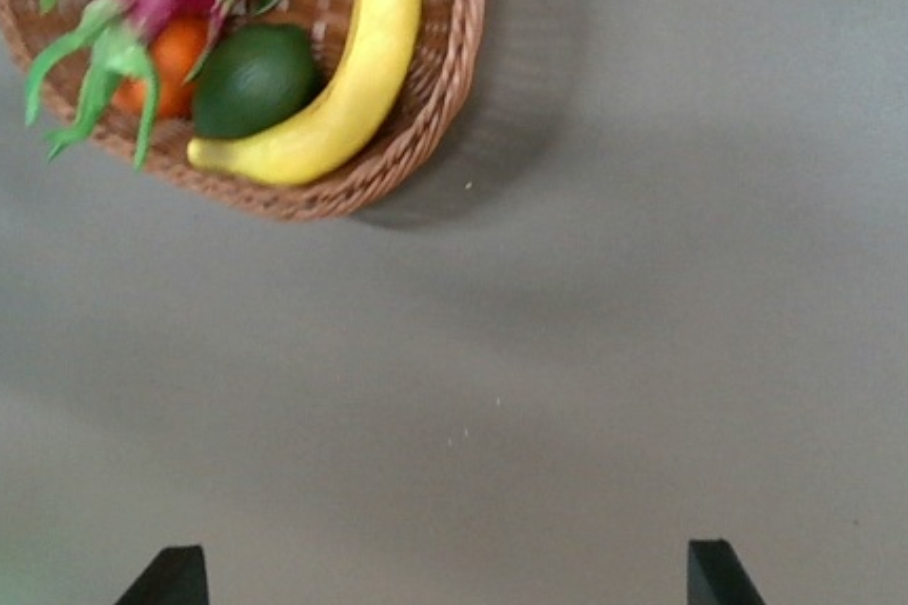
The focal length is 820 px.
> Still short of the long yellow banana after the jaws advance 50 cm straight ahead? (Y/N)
N.
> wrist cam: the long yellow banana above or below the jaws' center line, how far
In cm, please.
Up 9.1 cm.
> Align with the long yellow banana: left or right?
Left.
